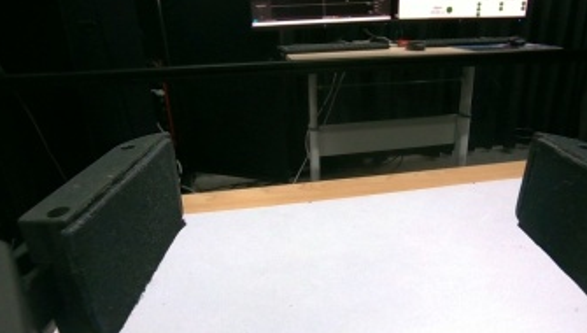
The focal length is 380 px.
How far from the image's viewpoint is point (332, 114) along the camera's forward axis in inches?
90.62

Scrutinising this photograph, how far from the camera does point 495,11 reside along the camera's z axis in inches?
65.13

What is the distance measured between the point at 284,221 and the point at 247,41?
1720 millimetres

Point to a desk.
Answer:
[400,53]

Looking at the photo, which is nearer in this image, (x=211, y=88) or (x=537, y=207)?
(x=537, y=207)

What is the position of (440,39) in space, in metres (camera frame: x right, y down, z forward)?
(0.679, -0.585, 1.699)

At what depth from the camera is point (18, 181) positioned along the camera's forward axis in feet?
3.676

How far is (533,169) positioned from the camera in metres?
0.086

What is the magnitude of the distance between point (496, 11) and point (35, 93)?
1824 millimetres

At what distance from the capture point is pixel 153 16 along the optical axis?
192.0 centimetres

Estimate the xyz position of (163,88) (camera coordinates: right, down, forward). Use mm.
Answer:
(-682, -413, 2057)

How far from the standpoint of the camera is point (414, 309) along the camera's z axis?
25.7 cm

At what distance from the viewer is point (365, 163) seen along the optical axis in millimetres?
2342

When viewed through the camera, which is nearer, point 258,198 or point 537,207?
point 537,207

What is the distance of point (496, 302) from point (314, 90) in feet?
4.603

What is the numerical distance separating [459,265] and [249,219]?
0.205m

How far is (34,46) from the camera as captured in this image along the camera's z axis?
4.116 ft

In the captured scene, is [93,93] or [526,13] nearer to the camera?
[93,93]
